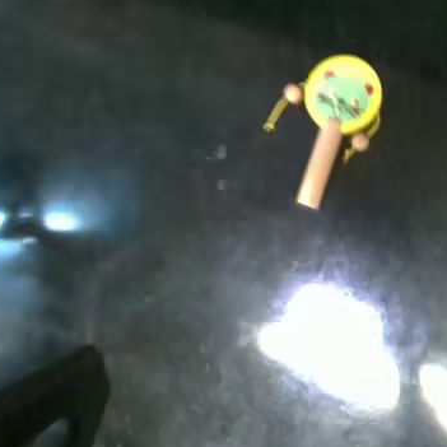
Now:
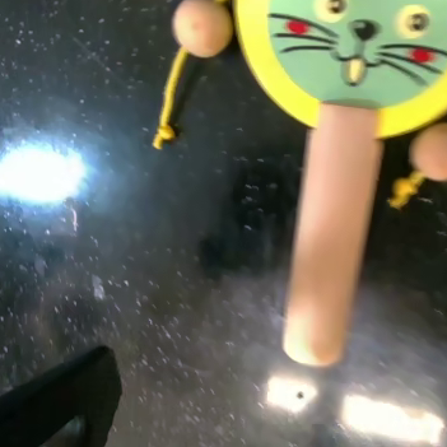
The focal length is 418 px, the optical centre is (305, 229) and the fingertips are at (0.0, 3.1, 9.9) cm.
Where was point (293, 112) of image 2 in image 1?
[316, 121]
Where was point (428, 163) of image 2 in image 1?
[355, 142]
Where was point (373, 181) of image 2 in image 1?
[337, 144]
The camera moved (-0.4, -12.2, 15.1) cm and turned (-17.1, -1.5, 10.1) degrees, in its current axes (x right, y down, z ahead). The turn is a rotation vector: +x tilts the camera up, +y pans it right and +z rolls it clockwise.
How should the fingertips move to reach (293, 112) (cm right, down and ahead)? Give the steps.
Same point in image 1: (316, 121)
Lens distortion: small
Corrected for the turn = (316, 121) rotated by (17.1, 1.5, -10.1) degrees = (295, -29)
Shift in y = -29 - 112 = -141 px
Pixels from centre = -29 - 229 = -258 px
Depth = (focal length × move down - pixels from centre × move ahead) / shift = (418 × (-12.2) - (-258) × 15.1) / (-141) = (-5099.6 - (-3895.8)) / (-141) = -1203.8 / (-141) = 8.5 cm
Right of the camera = (x - centre x) × depth / focal length = (293 - 305) × 8.5 / 418 = -0.2 cm
Down from the camera = (y - centre y) × depth / focal length = (112 - 229) × 8.5 / 418 = -2.4 cm
From the fingertips = (right, down, depth) - fingertips = (-0.2, -2.4, 8.5) - (0.0, 3.1, 9.9) = (-0.2, -5.5, -1.4) cm
Between the fingers? no
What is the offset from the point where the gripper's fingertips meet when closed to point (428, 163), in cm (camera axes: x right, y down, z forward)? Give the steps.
Same point in image 1: (355, 142)
Lens distortion: small
Corrected for the turn = (355, 142) rotated by (17.1, 1.5, -10.1) degrees = (343, -11)
Shift in y = -11 - 163 = -174 px
Pixels from centre = -11 - 229 = -240 px
Depth = (focal length × move down - pixels from centre × move ahead) / shift = (418 × (-12.2) - (-240) × 15.1) / (-174) = (-5099.6 - (-3624)) / (-174) = -1475.6 / (-174) = 8.5 cm
Right of the camera = (x - centre x) × depth / focal length = (428 - 305) × 8.5 / 418 = 2.5 cm
Down from the camera = (y - centre y) × depth / focal length = (163 - 229) × 8.5 / 418 = -1.3 cm
From the fingertips = (right, down, depth) - fingertips = (2.5, -1.3, 8.5) - (0.0, 3.1, 9.9) = (2.5, -4.4, -1.4) cm
Between the fingers? no
